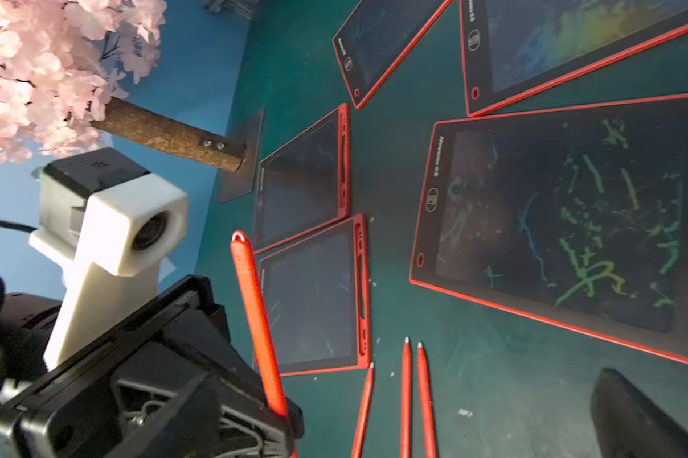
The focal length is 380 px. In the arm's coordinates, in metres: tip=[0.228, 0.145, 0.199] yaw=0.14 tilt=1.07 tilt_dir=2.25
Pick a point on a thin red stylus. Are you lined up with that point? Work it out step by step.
Thin red stylus: at (405, 360)
Spot straight below the gripper: (624, 372)
Offset right in the picture ≈ -0.171 m
Offset up in the picture ≈ 0.002 m
Picture right, in the arm's axes = (cos(yaw), sin(yaw)) = (cos(0.14), sin(0.14)) = (0.990, 0.140)
Picture up, in the arm's axes = (-sin(yaw), cos(yaw)) = (-0.140, 0.990)
Move = offset right * picture right + offset up * picture up = -0.171 * (0.990, 0.140) + 0.002 * (-0.140, 0.990) = (-0.170, -0.022) m
Goal = tip + move = (0.228, 0.145) + (-0.170, -0.022) = (0.058, 0.123) m
Length of the move = sqrt((-0.170)^2 + (-0.022)^2) = 0.171 m
Lined up (within 0.02 m)? 0.171 >= 0.02, so no
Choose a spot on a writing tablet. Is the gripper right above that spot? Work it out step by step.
Writing tablet: at (573, 204)
Spot straight below the gripper: (624, 372)
Offset right in the picture ≈ -0.011 m
Offset up in the picture ≈ 0.099 m
Picture right, in the arm's axes = (cos(yaw), sin(yaw)) = (cos(0.14), sin(0.14)) = (0.990, 0.140)
Picture up, in the arm's axes = (-sin(yaw), cos(yaw)) = (-0.140, 0.990)
Move = offset right * picture right + offset up * picture up = -0.011 * (0.990, 0.140) + 0.099 * (-0.140, 0.990) = (-0.025, 0.096) m
Goal = tip + move = (0.228, 0.145) + (-0.025, 0.096) = (0.203, 0.241) m
Length of the move = sqrt((-0.025)^2 + 0.096^2) = 0.099 m
Lined up (within 0.02 m)? 0.099 >= 0.02, so no
